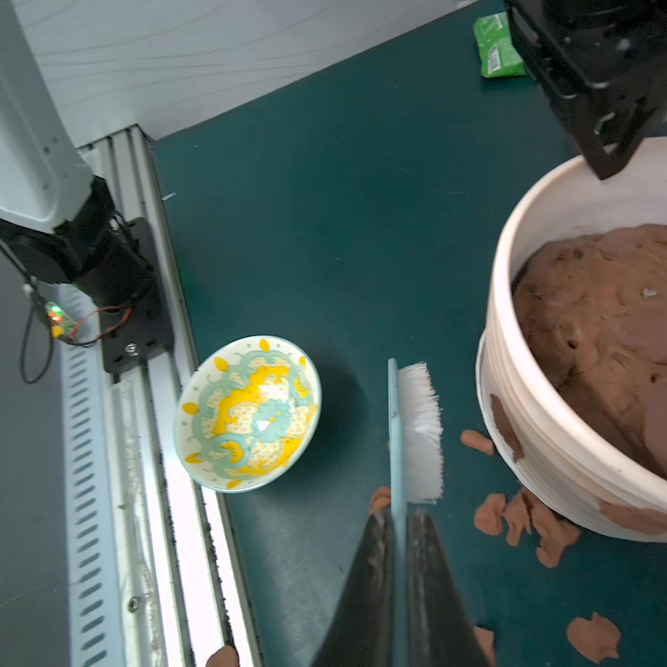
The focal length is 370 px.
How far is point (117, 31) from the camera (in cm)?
50.4
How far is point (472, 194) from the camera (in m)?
0.467
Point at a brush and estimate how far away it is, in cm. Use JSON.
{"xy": [415, 429], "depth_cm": 10.8}
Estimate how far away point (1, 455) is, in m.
0.375
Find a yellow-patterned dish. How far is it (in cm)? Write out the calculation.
Location: (248, 411)
Opposite edges: (199, 366), (294, 461)
Size in pixels = √((294 - 199)² + (461 - 366)²) = 134 px
Real size ≈ 11.4 cm
Distance from the camera = focal length × real size / size in pixels = 370 × 11.4 / 134 = 31.5 cm
